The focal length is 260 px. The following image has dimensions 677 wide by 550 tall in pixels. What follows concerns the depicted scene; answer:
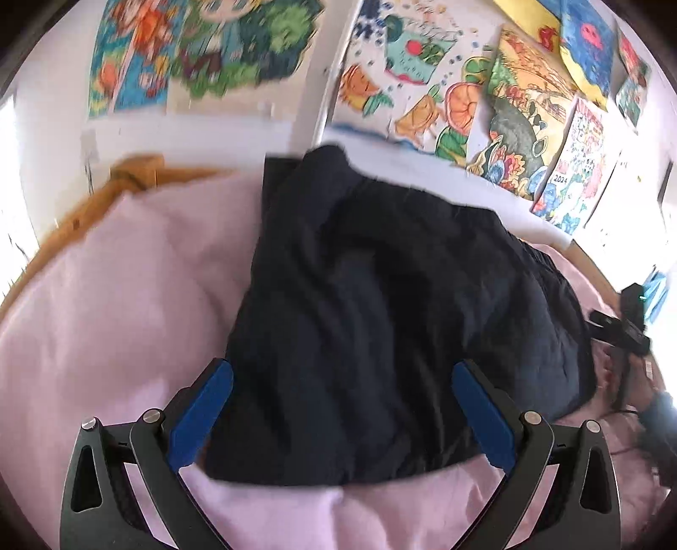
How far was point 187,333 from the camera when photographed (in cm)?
15.7

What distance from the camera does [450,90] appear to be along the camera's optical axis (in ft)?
1.102

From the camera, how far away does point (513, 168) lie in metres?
0.458

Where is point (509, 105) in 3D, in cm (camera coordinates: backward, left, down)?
(-33.9, -34.2, -35.9)

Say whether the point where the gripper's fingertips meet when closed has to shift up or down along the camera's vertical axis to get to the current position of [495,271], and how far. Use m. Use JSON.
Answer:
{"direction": "up", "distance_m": 0.047}

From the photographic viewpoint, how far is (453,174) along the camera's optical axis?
0.484 metres

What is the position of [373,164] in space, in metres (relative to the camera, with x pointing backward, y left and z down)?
(-0.462, -0.067, -0.234)

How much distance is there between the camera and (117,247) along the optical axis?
185mm

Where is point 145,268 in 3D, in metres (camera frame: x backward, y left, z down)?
(-0.180, 0.168, -0.015)

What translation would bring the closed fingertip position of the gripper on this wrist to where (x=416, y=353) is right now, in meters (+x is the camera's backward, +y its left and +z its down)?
(-0.031, -0.052, 0.010)

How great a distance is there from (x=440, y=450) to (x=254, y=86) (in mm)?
515

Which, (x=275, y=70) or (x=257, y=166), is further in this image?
(x=257, y=166)

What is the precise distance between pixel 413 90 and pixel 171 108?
430 millimetres

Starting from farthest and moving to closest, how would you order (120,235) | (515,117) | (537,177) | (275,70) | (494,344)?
(537,177)
(515,117)
(275,70)
(120,235)
(494,344)

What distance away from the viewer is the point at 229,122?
362 mm

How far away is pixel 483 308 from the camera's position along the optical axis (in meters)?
0.175

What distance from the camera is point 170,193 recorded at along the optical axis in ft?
0.810

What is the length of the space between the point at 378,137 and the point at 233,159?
0.273 m

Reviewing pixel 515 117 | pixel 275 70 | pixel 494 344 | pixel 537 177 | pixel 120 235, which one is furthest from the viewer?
pixel 537 177

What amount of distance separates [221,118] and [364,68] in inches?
10.09

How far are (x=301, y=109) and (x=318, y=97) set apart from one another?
0.035 metres

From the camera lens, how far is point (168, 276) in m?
0.183

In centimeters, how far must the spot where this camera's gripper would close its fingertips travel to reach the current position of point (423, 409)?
7.2

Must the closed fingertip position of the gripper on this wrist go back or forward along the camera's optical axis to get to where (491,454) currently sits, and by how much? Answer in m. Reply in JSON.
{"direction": "back", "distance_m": 0.068}

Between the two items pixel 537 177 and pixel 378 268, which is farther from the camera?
pixel 537 177

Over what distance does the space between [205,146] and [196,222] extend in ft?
0.907

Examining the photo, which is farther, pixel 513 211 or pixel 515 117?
pixel 513 211
